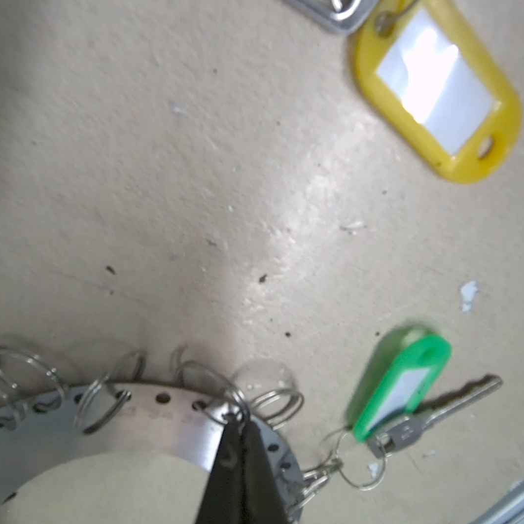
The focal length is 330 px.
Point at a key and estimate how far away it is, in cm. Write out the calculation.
Pixel: (401, 432)
Opposite edges: (369, 448), (500, 378)
Apparent span = sqrt((500 - 369)**2 + (448 - 378)**2) = 149 px
Physical span ~ 5.3 cm
Depth = focal length * physical span / apparent span = 330 * 5.3 / 149 = 11.7 cm
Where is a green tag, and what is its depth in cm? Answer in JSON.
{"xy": [417, 366], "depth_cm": 10.4}
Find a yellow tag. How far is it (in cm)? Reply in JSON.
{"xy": [430, 78], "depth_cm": 7.2}
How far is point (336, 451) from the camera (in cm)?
12.8
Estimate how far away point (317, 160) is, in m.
0.08
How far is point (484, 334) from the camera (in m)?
0.11
